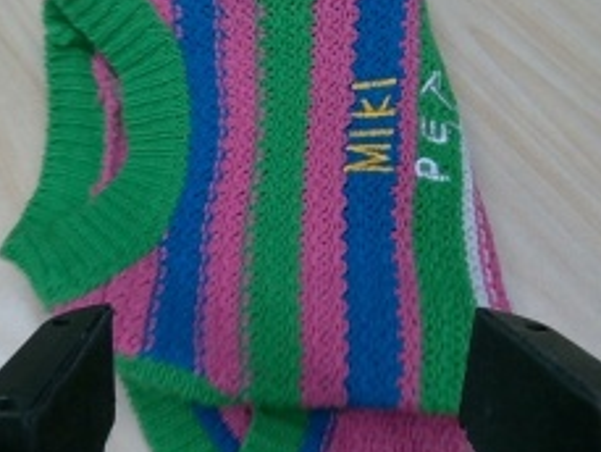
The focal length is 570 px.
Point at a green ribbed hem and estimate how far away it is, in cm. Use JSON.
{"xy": [80, 237], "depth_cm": 18.8}
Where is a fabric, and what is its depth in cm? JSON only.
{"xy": [255, 208], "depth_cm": 18.0}
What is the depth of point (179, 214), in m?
0.18
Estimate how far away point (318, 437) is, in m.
0.17
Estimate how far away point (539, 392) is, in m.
0.08
